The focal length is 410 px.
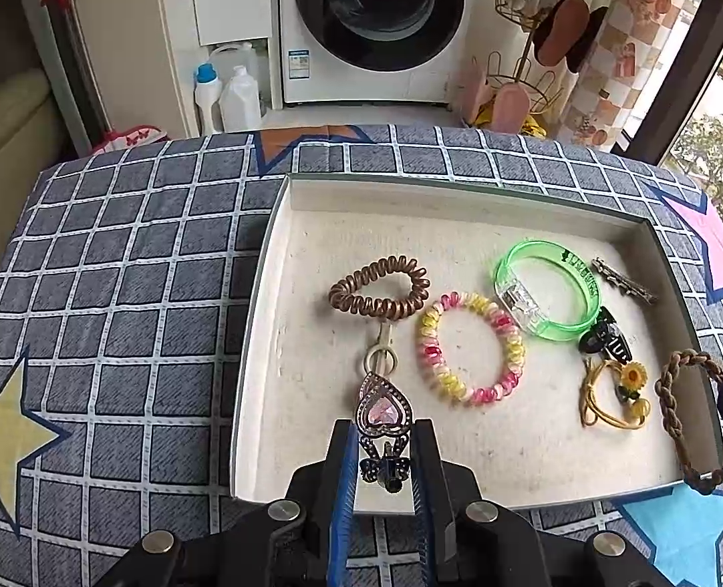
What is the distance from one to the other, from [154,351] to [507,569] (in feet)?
0.768

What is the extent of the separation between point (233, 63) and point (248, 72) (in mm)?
62

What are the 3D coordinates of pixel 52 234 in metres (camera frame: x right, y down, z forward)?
(-0.270, -0.057, 0.284)

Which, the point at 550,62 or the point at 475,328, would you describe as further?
the point at 550,62

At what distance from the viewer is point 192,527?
0.579 feet

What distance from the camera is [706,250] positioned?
31.6 cm

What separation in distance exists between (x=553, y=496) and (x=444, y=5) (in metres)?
1.095

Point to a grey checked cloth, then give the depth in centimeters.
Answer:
[127,298], 25.2 centimeters

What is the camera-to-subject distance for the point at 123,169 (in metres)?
0.324

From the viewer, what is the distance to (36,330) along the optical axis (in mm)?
234

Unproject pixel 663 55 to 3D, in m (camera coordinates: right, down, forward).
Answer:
(0.815, -0.690, 0.769)

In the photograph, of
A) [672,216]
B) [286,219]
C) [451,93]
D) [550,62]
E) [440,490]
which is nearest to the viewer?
[440,490]

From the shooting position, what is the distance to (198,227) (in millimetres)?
288

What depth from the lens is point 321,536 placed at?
72mm

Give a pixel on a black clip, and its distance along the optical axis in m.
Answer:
(605, 338), 0.228 m

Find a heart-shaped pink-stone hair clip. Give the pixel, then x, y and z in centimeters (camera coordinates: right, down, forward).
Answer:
(384, 418), at (0.7, 3.9, 12.5)

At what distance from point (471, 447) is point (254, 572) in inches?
6.65

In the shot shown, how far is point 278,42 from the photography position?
1.117 meters

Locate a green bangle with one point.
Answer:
(548, 291)

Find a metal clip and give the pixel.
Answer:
(625, 281)

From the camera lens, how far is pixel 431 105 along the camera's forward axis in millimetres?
1383

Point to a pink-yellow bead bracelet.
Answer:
[471,348]

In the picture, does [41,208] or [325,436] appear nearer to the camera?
[325,436]
